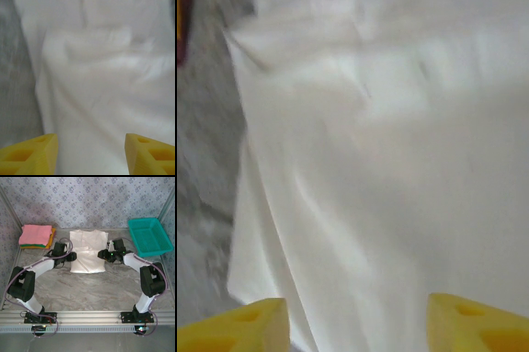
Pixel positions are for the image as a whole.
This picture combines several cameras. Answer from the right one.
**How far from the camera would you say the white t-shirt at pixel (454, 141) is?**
184 mm

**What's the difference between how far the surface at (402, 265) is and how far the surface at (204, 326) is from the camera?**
114 mm

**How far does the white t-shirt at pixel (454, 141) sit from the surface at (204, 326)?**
146 mm

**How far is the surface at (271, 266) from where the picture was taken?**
262 mm

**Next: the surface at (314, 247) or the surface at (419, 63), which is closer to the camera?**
The surface at (419, 63)

